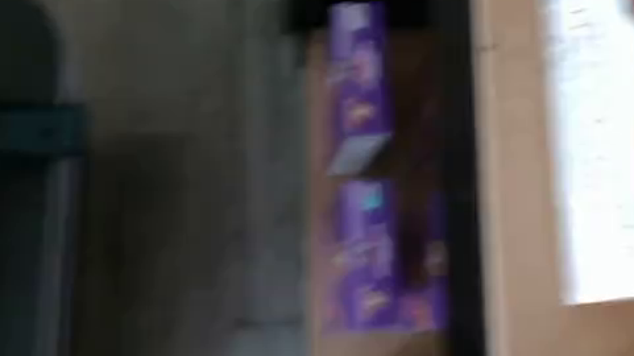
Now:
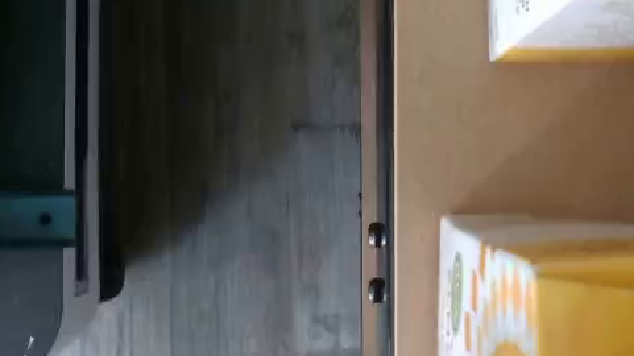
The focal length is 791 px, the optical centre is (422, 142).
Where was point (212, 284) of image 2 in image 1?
out of view
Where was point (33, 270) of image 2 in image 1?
out of view
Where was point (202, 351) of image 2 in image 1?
out of view
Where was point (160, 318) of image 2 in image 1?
out of view
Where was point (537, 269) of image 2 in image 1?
out of view
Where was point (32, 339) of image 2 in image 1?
out of view
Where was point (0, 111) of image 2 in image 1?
out of view
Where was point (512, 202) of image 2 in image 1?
out of view
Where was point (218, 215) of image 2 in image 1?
out of view
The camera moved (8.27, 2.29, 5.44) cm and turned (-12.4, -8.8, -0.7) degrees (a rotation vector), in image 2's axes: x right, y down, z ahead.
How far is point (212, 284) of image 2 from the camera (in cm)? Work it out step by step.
Match in image 1: out of view, so can't triangulate
Depth ≈ 95.8 cm
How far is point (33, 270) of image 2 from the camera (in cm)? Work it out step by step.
Match in image 1: out of view, so can't triangulate
Depth ≈ 61.3 cm
